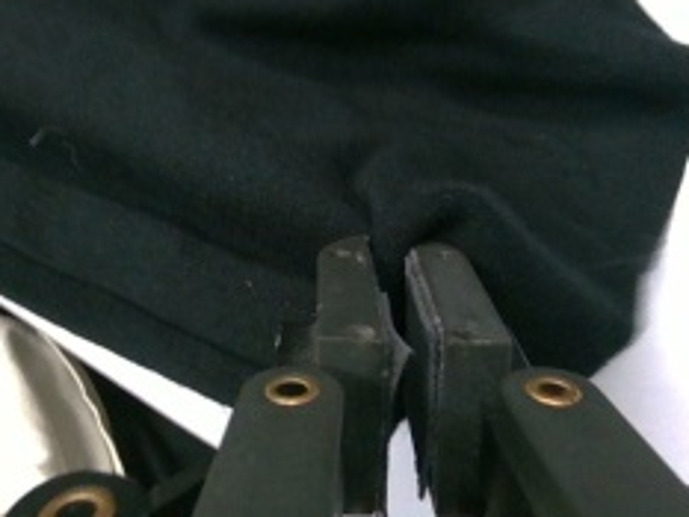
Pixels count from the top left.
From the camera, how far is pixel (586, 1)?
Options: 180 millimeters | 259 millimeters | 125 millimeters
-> 180 millimeters
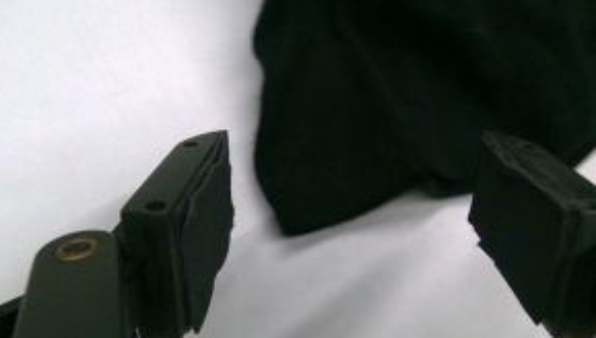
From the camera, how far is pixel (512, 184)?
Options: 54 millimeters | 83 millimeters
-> 83 millimeters
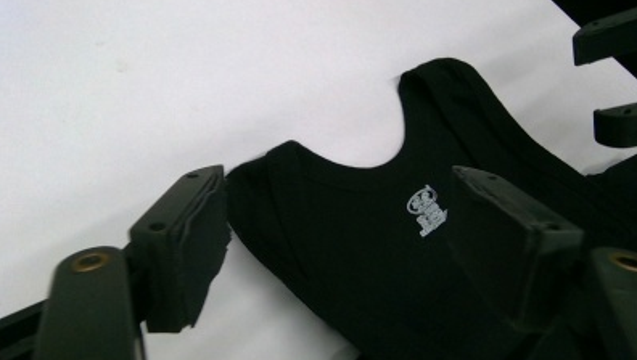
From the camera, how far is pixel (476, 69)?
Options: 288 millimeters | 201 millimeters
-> 288 millimeters
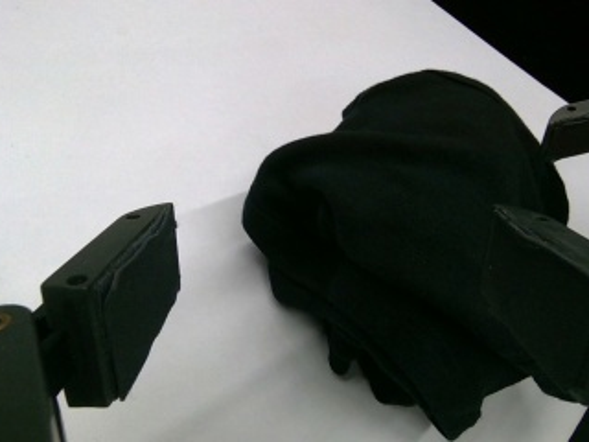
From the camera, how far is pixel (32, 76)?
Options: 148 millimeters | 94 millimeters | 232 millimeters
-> 232 millimeters
